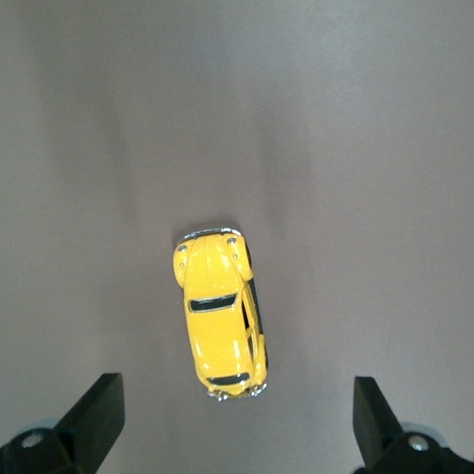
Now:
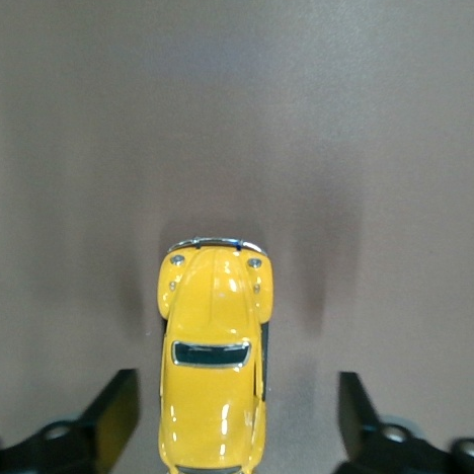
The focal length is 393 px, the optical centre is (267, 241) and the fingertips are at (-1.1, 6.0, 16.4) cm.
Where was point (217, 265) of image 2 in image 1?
[207, 248]
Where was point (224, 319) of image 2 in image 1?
[218, 281]
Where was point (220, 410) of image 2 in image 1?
[225, 336]
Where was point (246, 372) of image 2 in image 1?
[237, 309]
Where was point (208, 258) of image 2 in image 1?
[201, 244]
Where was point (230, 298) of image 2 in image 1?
[219, 267]
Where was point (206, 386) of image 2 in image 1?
[213, 322]
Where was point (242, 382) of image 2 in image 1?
[235, 316]
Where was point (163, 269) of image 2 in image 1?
[175, 256]
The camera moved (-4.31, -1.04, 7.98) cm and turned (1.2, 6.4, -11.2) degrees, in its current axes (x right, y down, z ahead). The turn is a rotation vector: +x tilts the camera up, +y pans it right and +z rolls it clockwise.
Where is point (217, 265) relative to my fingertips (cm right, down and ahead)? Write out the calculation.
Match in image 1: (207, 248)
Lens distortion: small
With the camera's turn undone = (207, 248) rotated by (-1.2, -6.4, 11.2) degrees = (160, 240)
Disparity in x = 160 - 217 = -57 px
Pixels from centre = 160 - 267 = -107 px
Depth = (focal length · move right - pixels from centre · move ahead) / disparity = (393 · (-4.31) - (-107) · 7.98) / (-57) = (-1693.83 - (-853.86)) / (-57) = -839.97 / (-57) = 14.7 cm
Right of the camera = (x - centre x) · depth / focal length = (217 - 267) · 14.7 / 393 = -1.9 cm
Down from the camera = (y - centre y) · depth / focal length = (265 - 241) · 14.7 / 393 = 0.9 cm
From the fingertips = (right, down, depth) - fingertips = (-1.9, 0.9, 14.7) - (-1.1, 6.0, 16.4) = (-0.8, -5.1, -1.7) cm
Would closing now pinch that exact spot? no
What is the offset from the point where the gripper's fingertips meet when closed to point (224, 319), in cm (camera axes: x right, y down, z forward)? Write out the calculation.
Match in image 1: (218, 281)
Lens distortion: small
With the camera's turn undone = (218, 281) rotated by (-1.2, -6.4, 11.2) degrees = (165, 275)
Disparity in x = 165 - 224 = -59 px
Pixels from centre = 165 - 267 = -102 px
Depth = (focal length · move right - pixels from centre · move ahead) / disparity = (393 · (-4.31) - (-102) · 7.98) / (-59) = (-1693.83 - (-813.96)) / (-59) = -879.87 / (-59) = 14.9 cm
Right of the camera = (x - centre x) · depth / focal length = (224 - 267) · 14.9 / 393 = -1.6 cm
Down from the camera = (y - centre y) · depth / focal length = (319 - 241) · 14.9 / 393 = 3.0 cm
From the fingertips = (right, down, depth) - fingertips = (-1.6, 3.0, 14.9) - (-1.1, 6.0, 16.4) = (-0.5, -3.0, -1.5) cm
Would closing now pinch that exact spot? no
